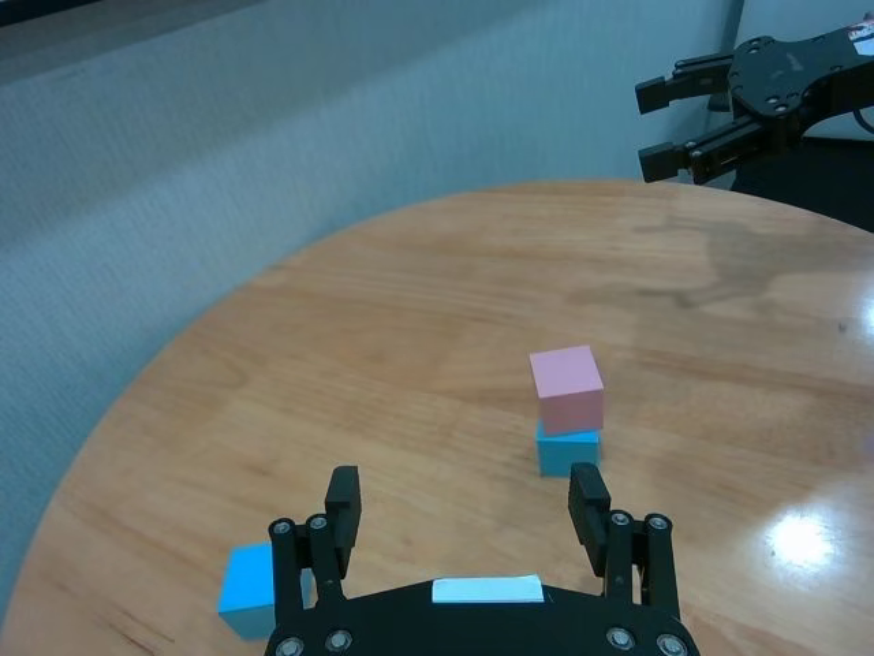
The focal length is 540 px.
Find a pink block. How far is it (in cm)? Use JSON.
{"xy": [568, 383], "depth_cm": 25.0}
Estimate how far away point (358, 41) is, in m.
0.52
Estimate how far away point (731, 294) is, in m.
0.36
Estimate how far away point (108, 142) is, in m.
0.40
